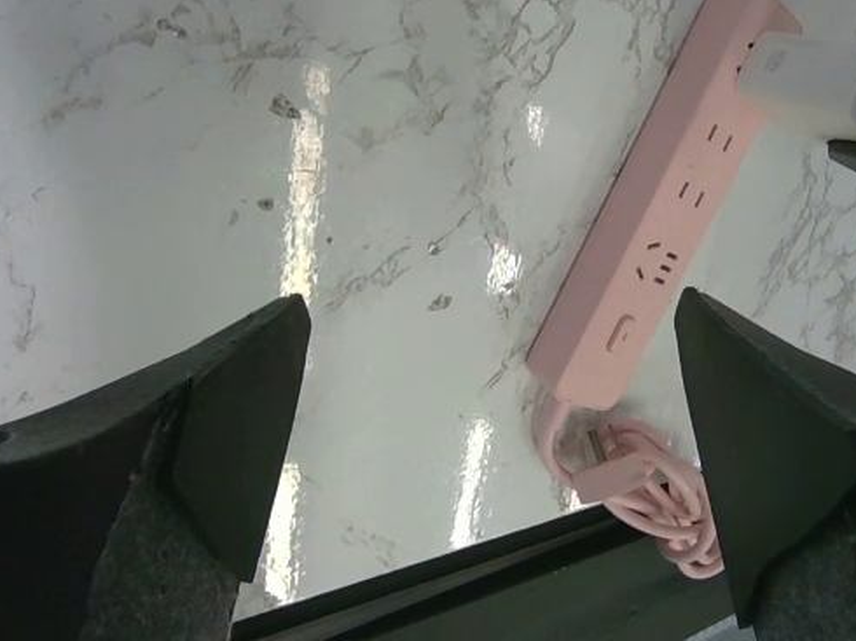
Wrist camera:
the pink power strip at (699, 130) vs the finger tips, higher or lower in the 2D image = higher
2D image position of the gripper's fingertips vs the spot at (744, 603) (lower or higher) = higher
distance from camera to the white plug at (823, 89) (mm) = 268
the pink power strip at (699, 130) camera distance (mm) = 297
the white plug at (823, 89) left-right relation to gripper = right
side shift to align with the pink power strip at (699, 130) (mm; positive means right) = 89
